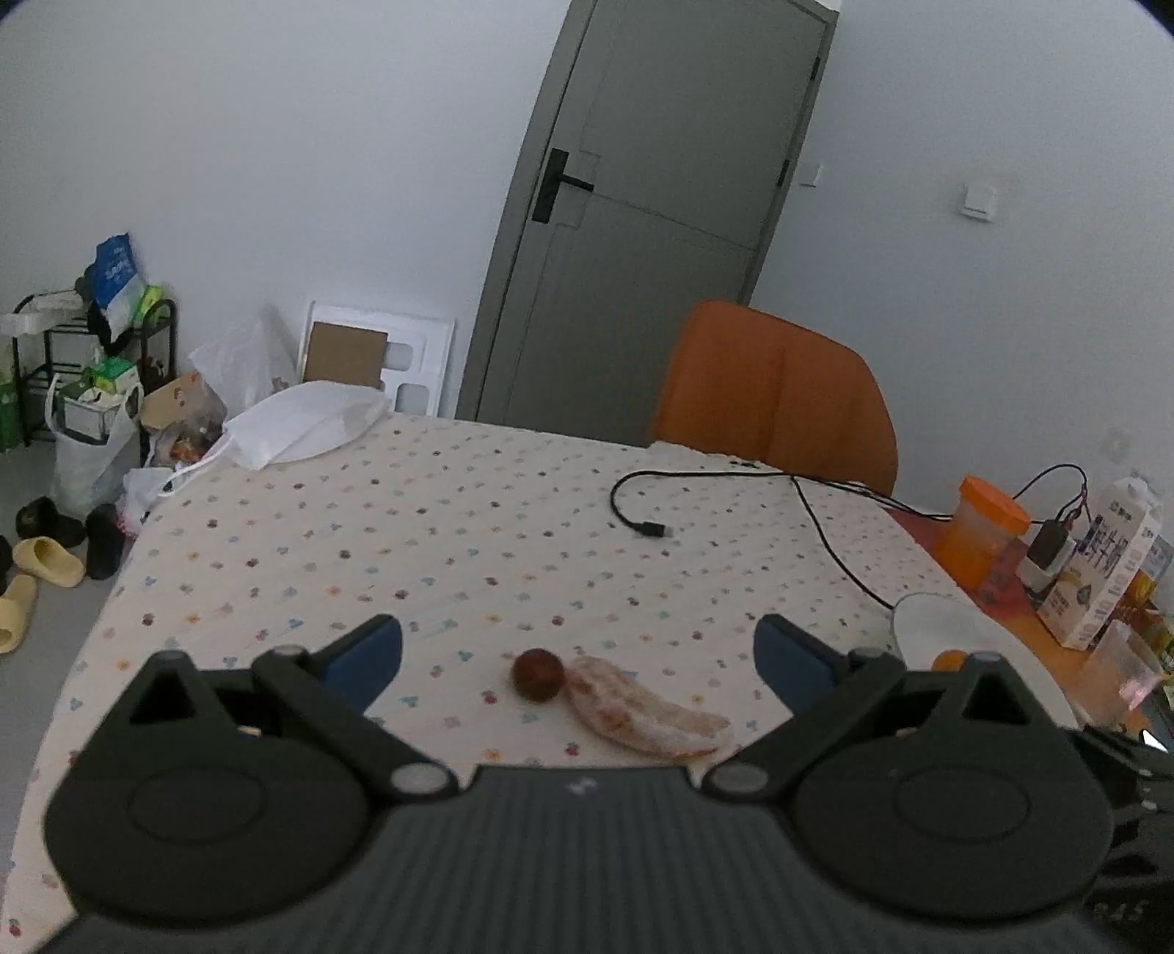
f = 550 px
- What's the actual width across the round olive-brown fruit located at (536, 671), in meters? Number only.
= 0.024
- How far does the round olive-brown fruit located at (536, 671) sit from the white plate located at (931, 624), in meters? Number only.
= 0.320
